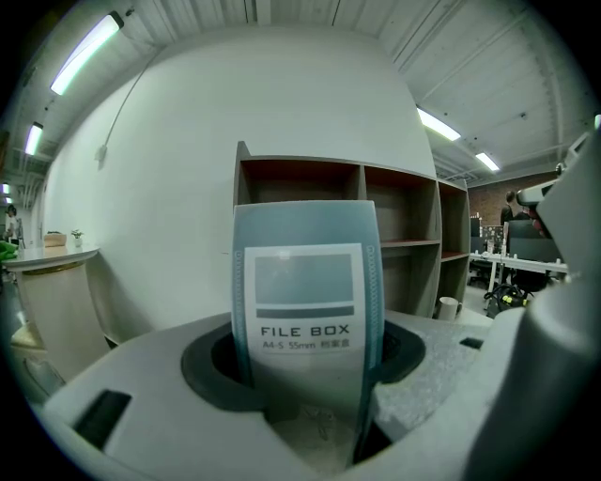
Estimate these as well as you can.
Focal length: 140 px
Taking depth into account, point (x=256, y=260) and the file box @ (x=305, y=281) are 2.9 centimetres apart.
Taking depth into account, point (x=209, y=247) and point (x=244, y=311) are 45.6 centimetres apart.
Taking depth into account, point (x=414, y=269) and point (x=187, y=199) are 89.4 centimetres apart.
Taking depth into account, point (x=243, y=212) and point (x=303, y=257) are 4.5 centimetres apart.
